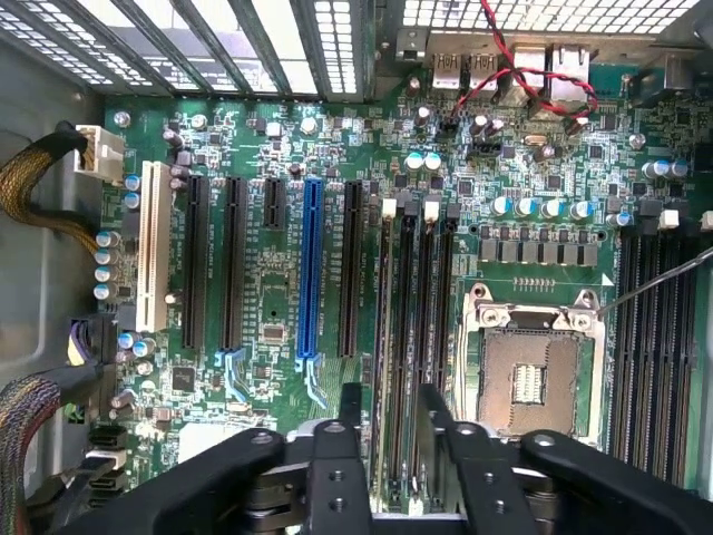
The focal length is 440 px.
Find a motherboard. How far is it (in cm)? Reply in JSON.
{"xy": [397, 244], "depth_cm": 22.8}
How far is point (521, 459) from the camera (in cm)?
9.9
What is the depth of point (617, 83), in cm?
22.0
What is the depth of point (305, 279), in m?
0.224
